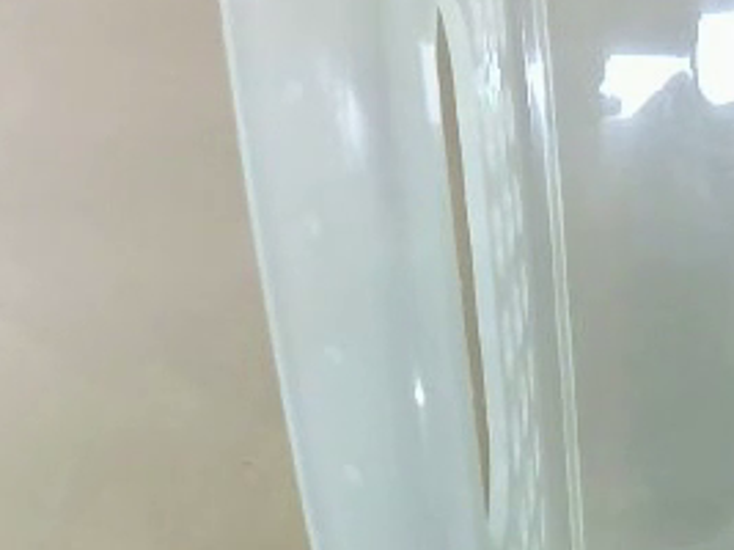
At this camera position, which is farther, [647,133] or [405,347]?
[647,133]

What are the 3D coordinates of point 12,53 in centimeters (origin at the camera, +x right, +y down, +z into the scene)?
(-6.5, -4.2, 17.3)

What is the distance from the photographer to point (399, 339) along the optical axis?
2.91 inches

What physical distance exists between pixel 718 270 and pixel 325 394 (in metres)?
0.102

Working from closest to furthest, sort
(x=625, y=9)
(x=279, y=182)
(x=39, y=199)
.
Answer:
(x=279, y=182) → (x=625, y=9) → (x=39, y=199)

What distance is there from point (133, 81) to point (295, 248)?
0.110 metres

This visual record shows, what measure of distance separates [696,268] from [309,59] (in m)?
0.107

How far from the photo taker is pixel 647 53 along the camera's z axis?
15.3 cm

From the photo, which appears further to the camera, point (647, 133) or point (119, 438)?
point (119, 438)

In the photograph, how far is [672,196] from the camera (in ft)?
0.507

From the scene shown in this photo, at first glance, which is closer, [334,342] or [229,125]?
[334,342]

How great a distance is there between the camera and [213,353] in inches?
7.06

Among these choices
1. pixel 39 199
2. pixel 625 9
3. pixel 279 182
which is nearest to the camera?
pixel 279 182

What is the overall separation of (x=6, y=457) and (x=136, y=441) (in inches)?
1.27

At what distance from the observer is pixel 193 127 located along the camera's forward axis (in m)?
0.169

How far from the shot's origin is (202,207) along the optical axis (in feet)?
0.566

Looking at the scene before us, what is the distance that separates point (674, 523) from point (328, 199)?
5.15 inches

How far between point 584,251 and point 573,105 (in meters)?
0.025

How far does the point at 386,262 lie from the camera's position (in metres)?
0.072

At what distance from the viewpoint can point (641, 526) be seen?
6.94 inches

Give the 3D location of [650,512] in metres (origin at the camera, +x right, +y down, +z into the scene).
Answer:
(0.052, 0.044, 0.175)

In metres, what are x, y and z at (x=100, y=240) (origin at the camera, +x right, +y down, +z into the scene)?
(-0.049, -0.007, 0.179)

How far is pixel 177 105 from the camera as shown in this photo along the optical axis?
169 millimetres
